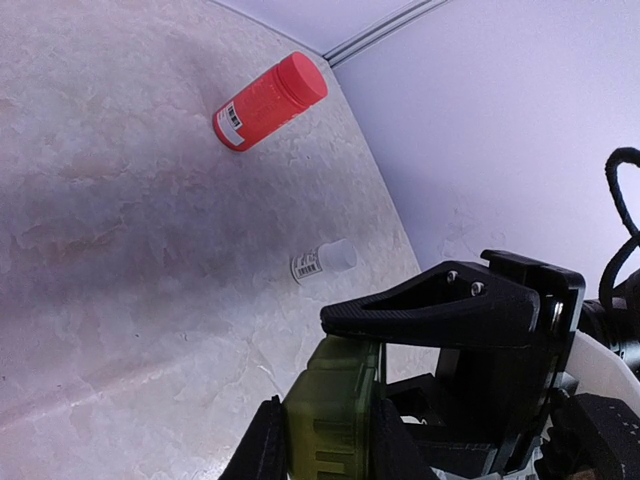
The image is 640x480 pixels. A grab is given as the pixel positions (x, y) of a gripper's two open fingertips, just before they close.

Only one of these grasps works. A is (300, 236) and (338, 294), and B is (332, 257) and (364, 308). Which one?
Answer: A

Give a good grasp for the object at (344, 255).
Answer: [[312, 237], [332, 287]]

